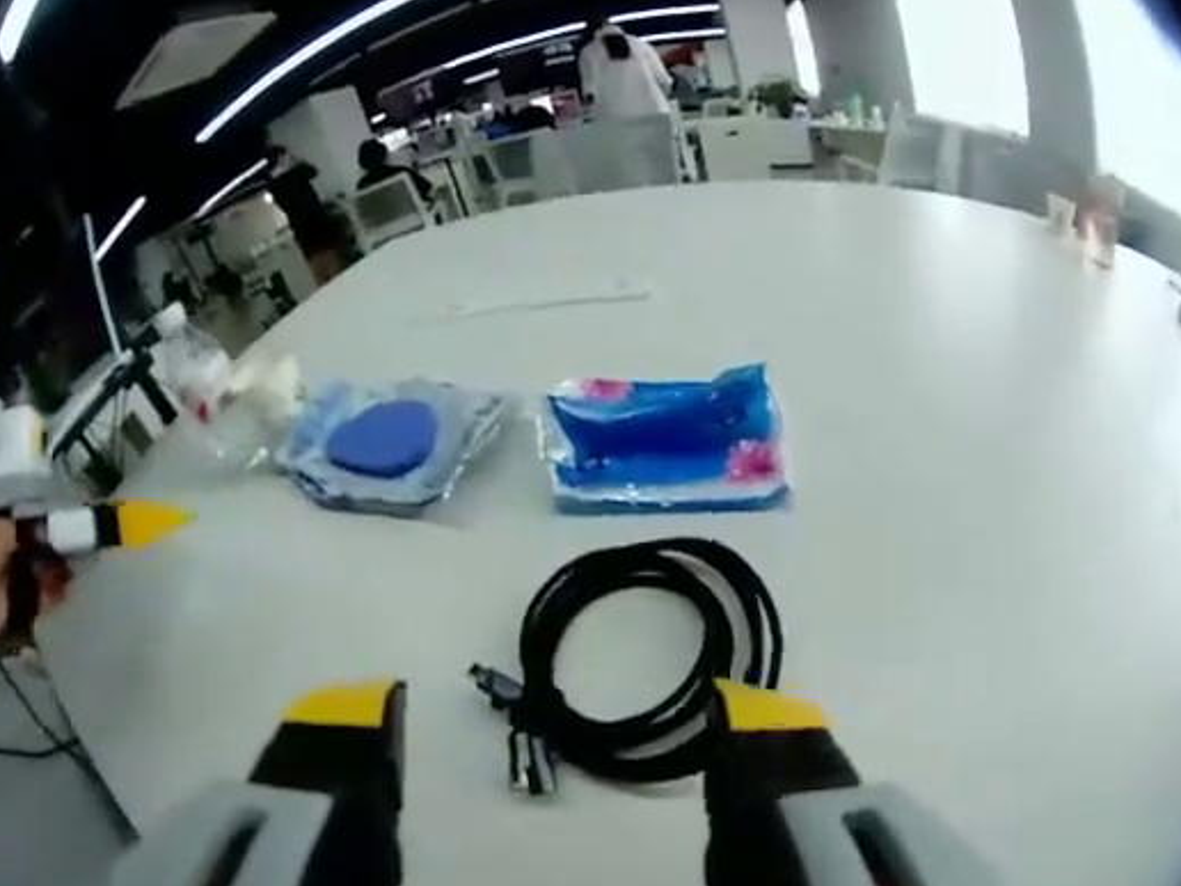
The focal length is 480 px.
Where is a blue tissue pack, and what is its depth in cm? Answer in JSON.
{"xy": [623, 445], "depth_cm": 27.5}
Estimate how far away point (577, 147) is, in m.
1.127
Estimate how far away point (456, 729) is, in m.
0.187
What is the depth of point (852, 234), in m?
0.481
